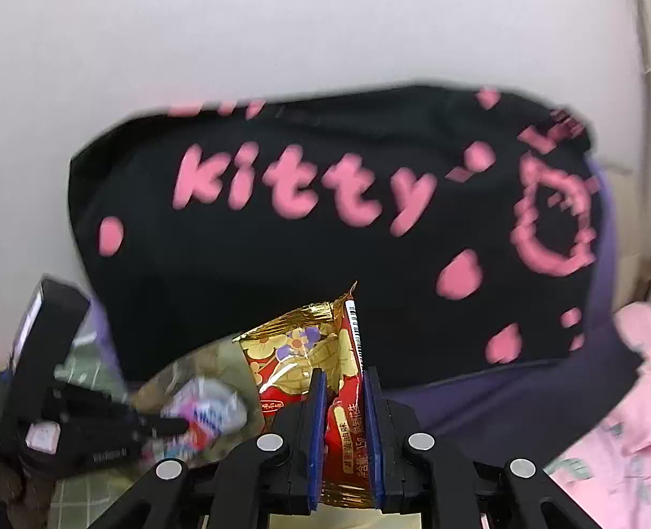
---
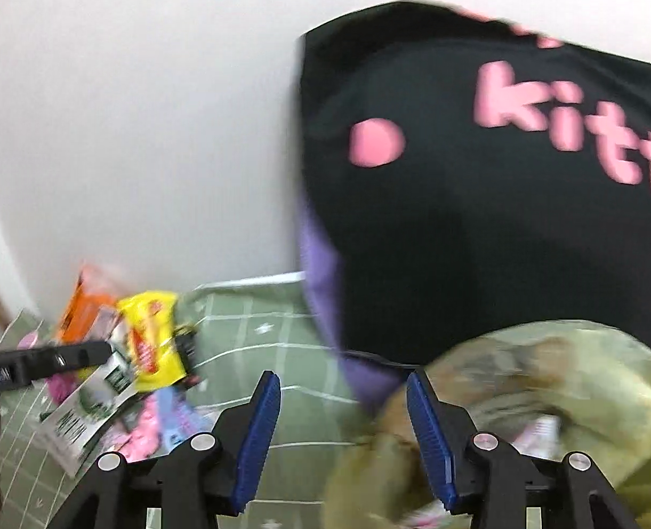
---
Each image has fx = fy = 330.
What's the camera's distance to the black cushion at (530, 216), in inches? 7.8
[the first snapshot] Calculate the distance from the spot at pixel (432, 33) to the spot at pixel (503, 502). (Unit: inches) 24.0
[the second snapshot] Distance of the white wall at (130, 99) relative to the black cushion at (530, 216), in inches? 15.6
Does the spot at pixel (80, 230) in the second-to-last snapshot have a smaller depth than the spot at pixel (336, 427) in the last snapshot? Nope.
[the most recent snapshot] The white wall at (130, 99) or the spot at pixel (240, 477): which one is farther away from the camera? white wall at (130, 99)
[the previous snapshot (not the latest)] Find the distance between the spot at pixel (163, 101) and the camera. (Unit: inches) 13.6
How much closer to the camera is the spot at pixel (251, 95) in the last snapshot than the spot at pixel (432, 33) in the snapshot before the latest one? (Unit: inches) 5.9
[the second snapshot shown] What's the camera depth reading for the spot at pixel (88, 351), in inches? 6.4
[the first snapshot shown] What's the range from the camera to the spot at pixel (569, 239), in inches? 20.7
